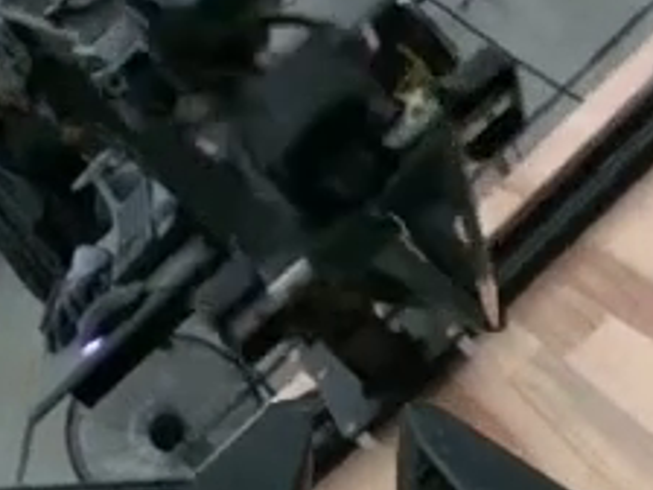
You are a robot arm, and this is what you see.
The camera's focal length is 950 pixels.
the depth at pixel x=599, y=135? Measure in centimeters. It's 79.6 cm away.
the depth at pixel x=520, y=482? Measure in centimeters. It's 8.2 cm away.
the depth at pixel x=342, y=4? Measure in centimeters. It's 131.9 cm away.
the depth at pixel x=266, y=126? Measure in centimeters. It's 41.3 cm away.
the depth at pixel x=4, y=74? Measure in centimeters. It's 78.0 cm away.
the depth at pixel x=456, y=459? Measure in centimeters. It's 8.7 cm away.
